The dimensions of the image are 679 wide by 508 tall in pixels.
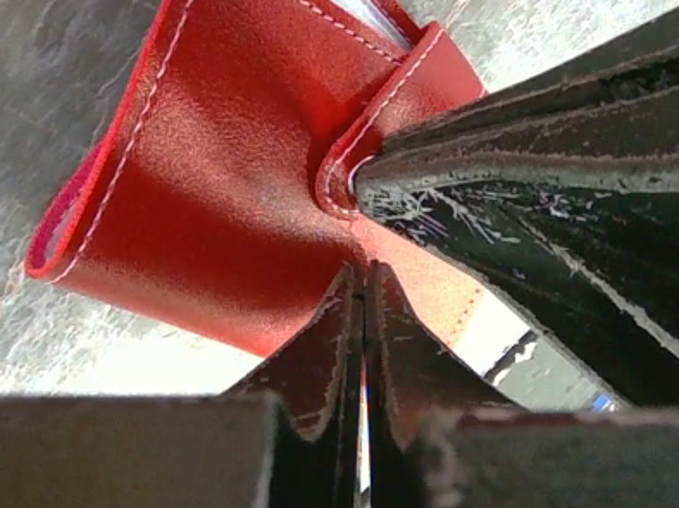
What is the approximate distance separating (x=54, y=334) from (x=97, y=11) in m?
0.063

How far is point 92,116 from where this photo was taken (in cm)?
12.2

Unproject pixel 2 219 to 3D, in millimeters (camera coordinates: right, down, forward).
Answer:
(-60, -6, 122)

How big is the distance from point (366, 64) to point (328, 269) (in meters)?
0.044

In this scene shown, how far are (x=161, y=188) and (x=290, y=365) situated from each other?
0.134 ft

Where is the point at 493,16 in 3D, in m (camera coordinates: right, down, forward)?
(0.038, -0.059, 0.161)

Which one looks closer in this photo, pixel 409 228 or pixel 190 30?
pixel 190 30

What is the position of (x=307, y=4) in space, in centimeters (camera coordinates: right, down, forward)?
(-0.6, -4.3, 11.4)

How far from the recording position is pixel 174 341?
0.501ft

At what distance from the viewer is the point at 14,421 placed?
0.035 metres

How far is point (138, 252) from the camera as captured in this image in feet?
0.387

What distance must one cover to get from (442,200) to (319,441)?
0.251 ft

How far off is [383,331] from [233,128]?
0.143 feet

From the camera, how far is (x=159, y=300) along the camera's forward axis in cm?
12.6

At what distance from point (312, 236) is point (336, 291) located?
0.015 m

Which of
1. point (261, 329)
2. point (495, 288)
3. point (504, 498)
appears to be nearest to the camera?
point (504, 498)

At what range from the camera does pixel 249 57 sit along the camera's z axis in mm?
112

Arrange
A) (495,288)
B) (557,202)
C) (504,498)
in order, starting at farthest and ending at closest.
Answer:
(495,288) > (557,202) > (504,498)

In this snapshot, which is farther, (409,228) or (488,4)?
(488,4)

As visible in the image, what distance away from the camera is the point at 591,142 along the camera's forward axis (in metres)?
0.082

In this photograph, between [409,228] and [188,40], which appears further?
[409,228]

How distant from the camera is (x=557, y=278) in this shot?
115mm

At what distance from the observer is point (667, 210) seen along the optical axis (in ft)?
0.282
